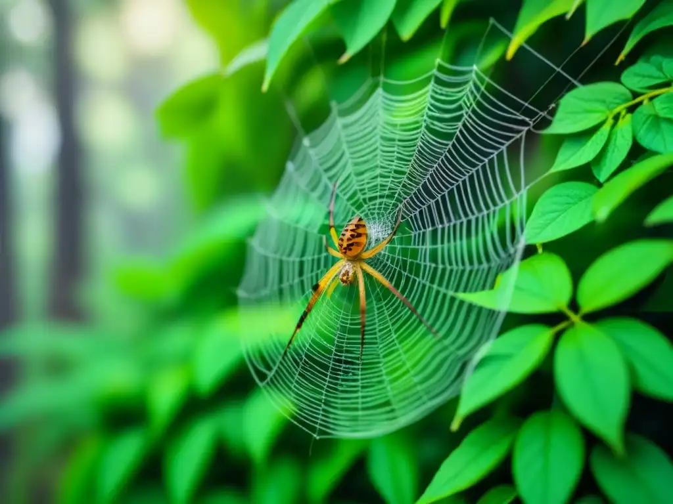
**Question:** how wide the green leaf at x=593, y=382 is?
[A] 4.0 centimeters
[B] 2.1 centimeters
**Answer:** [A]

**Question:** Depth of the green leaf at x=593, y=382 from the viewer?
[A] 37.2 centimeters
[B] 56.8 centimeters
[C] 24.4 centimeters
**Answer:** [A]

